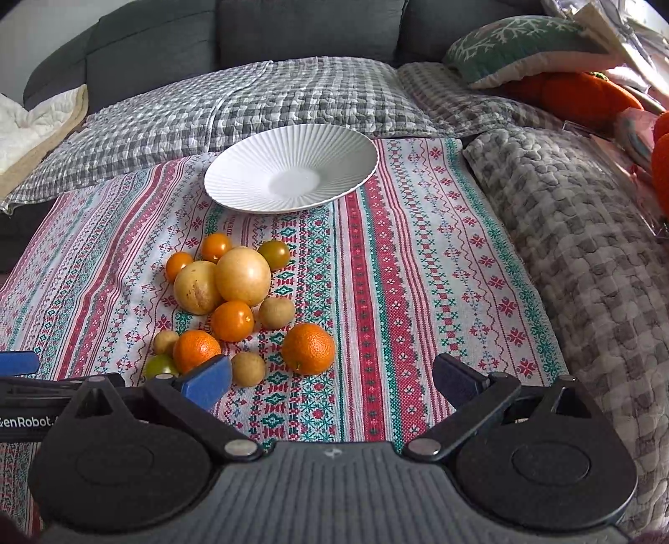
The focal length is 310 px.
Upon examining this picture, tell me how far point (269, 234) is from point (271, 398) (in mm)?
171

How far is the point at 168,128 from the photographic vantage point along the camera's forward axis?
443 millimetres

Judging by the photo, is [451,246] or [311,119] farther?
[311,119]

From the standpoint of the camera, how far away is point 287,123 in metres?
0.437

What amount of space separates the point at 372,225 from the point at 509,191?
183 mm

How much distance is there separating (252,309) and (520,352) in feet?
0.740

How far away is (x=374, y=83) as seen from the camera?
52.0cm

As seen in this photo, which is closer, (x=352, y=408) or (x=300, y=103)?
(x=352, y=408)

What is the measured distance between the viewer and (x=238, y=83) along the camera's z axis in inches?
23.28

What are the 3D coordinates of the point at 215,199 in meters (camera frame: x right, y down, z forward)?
(-0.122, -0.089, 0.304)

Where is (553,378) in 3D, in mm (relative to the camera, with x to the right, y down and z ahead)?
(175, 75, 192)

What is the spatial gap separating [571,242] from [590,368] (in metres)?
0.120

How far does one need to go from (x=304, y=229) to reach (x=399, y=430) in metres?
0.211

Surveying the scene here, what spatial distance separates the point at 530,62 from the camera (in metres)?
0.351

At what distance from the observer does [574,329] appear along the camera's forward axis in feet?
0.680

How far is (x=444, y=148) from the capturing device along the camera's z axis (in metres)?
0.380

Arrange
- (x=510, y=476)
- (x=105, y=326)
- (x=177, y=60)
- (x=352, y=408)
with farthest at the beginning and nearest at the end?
(x=177, y=60) > (x=105, y=326) > (x=352, y=408) > (x=510, y=476)

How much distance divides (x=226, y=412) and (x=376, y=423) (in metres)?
0.107

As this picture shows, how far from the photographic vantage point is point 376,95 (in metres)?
0.457

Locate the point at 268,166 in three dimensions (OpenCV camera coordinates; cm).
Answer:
(-8.5, -15.8, 39.3)

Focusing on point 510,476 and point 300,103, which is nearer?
point 510,476

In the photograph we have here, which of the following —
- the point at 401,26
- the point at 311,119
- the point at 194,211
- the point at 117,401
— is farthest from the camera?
the point at 401,26

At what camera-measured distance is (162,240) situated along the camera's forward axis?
1.061ft
